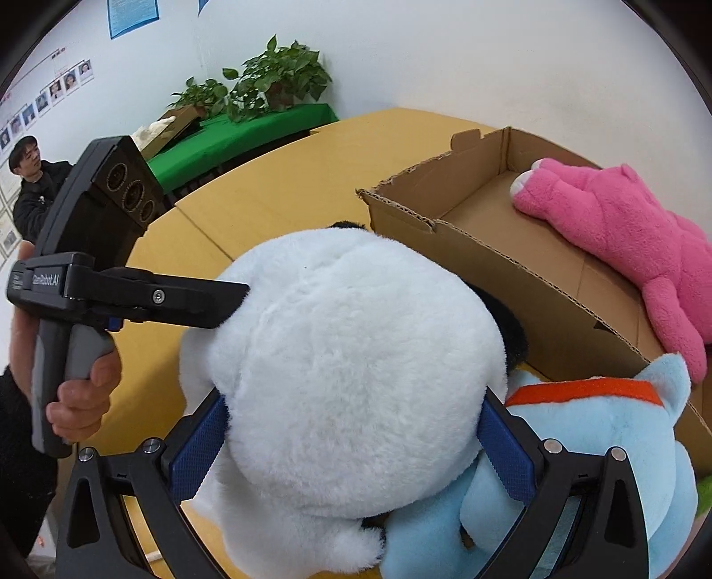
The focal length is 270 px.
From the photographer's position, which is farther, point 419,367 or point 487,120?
point 487,120

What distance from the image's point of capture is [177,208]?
0.381 metres

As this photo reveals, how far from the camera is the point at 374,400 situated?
0.281 feet

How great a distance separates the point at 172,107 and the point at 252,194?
208.0 centimetres

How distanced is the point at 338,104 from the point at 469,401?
4.007 ft

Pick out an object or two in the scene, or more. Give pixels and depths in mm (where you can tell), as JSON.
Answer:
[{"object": "pink plush", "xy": [632, 232]}, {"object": "big white panda", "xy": [347, 356], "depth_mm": 87}, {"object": "box", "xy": [489, 249]}, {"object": "blue plush", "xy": [591, 446]}]

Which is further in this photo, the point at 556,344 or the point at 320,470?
the point at 556,344

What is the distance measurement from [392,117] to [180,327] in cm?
75.7

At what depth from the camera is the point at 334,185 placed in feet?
1.169

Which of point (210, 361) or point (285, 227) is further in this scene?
point (285, 227)

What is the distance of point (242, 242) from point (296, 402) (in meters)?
0.250

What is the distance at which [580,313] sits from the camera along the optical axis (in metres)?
0.113

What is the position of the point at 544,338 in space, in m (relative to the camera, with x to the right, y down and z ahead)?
(0.124, 0.020, 0.145)

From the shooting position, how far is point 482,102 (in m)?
0.581

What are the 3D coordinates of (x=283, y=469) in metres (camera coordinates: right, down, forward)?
(-0.025, 0.058, 0.084)

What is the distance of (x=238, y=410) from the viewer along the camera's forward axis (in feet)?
0.292

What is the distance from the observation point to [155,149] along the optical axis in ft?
2.819

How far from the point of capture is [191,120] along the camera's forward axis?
92.6 cm
